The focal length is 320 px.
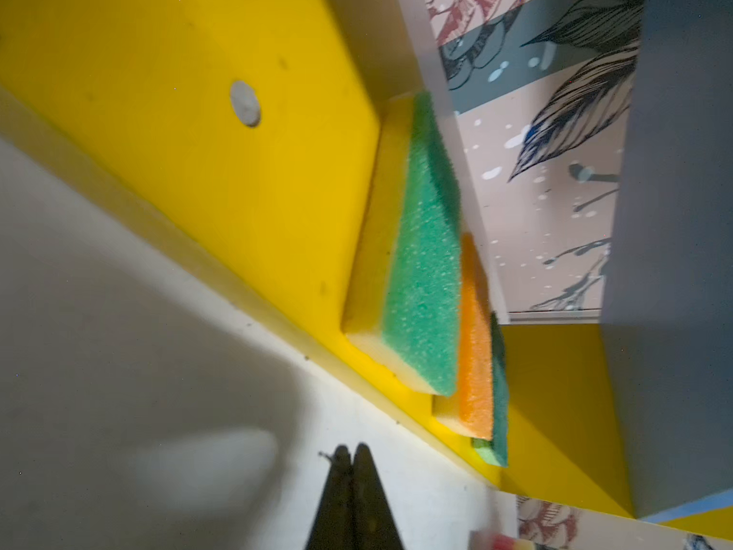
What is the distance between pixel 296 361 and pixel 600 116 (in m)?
0.505

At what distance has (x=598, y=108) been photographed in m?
0.422

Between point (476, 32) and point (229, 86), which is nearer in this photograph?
point (229, 86)

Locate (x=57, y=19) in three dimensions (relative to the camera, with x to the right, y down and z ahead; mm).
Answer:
(-46, -36, 46)

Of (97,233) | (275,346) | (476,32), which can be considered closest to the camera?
(97,233)

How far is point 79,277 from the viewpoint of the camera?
2.17 inches

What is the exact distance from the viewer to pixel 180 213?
61mm

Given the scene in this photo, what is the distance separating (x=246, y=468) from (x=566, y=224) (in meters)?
0.646

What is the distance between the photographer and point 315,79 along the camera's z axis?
105mm

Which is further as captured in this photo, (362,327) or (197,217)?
(362,327)

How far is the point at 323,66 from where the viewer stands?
11.1 cm

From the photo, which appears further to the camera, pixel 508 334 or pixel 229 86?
pixel 508 334

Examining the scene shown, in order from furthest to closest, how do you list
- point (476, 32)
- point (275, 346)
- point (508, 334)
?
point (508, 334)
point (476, 32)
point (275, 346)

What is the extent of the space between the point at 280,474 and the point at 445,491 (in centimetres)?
18.9

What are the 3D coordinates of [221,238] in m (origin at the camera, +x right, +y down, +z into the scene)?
(-0.032, -0.007, 0.069)

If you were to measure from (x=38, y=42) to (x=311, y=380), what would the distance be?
9.8 cm

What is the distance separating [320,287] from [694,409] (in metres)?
0.215

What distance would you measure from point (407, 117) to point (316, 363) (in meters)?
0.107

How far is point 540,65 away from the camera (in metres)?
0.389

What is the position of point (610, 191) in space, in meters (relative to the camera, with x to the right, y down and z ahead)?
(0.373, -0.121, 0.521)

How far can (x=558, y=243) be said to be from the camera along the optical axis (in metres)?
0.628

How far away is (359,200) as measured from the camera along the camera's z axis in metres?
0.126

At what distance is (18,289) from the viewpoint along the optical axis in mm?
48
